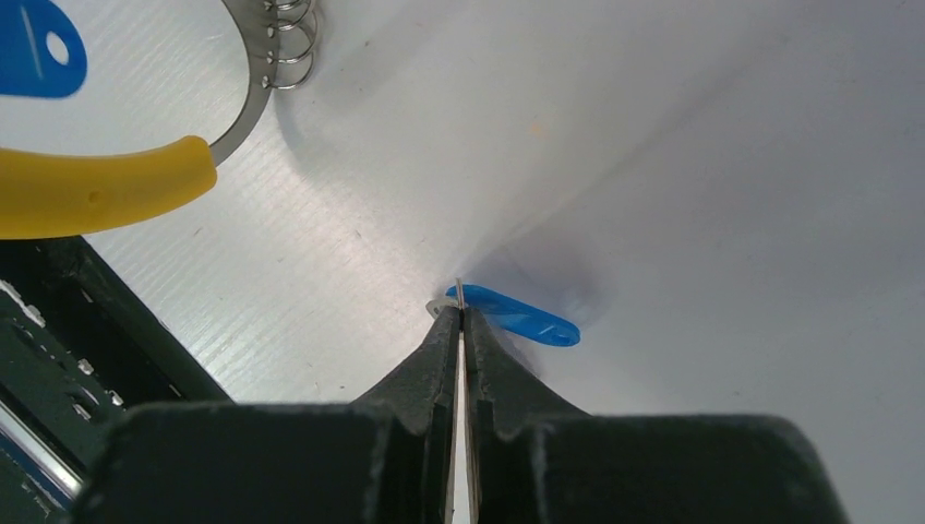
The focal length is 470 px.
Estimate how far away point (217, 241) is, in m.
0.176
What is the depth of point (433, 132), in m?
0.157
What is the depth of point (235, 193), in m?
0.171
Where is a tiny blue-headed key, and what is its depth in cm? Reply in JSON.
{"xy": [515, 316], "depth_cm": 16.3}
